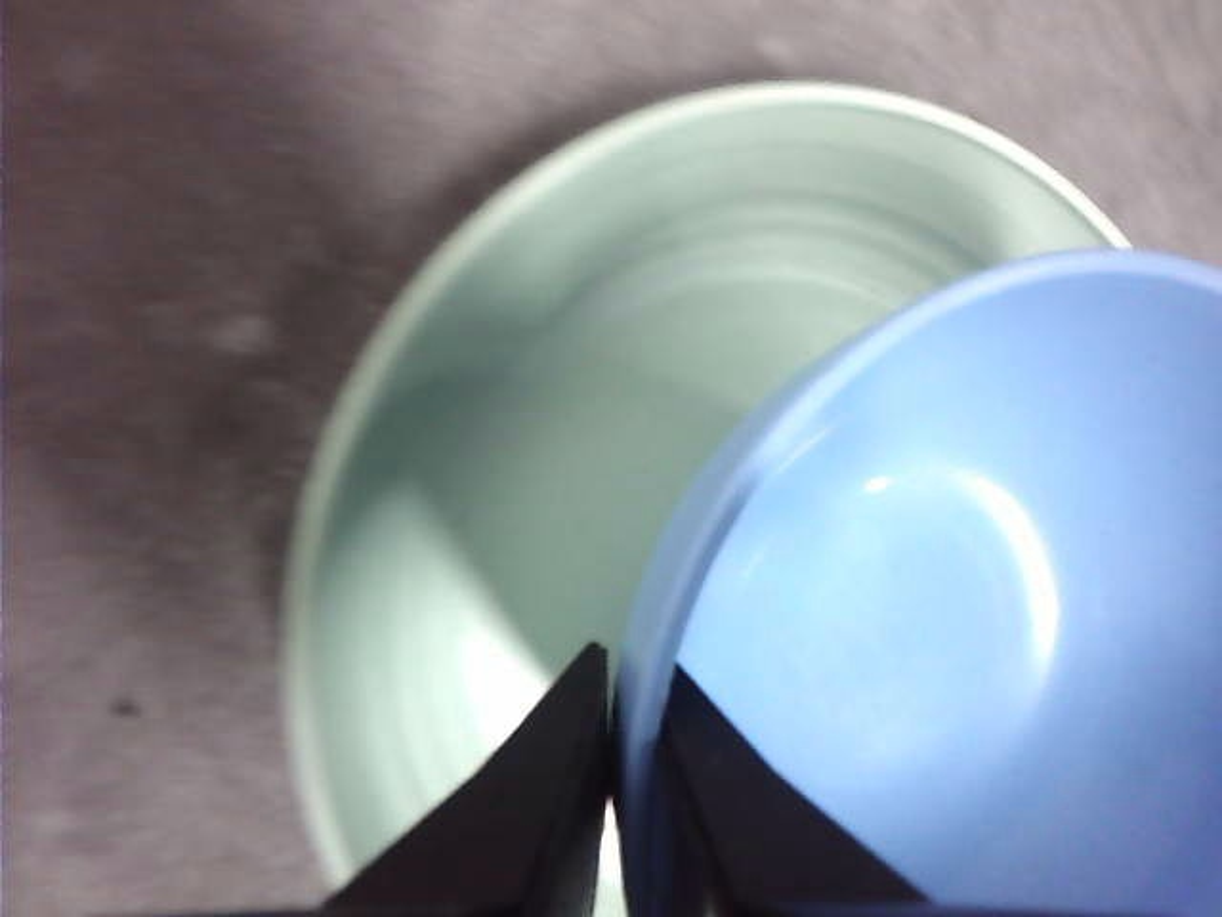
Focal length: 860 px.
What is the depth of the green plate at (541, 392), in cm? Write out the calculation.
Physical size ~ 15.9 cm
Edge pixels: (285, 647), (944, 111)
Size in the image = sqrt((944 - 285)**2 + (647 - 111)**2) = 849 px
Depth = focal length * physical size / size in the image = 860 * 15.9 / 849 = 16.1 cm
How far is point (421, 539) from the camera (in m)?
0.16
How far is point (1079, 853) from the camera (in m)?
0.15
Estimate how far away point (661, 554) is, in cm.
10.2
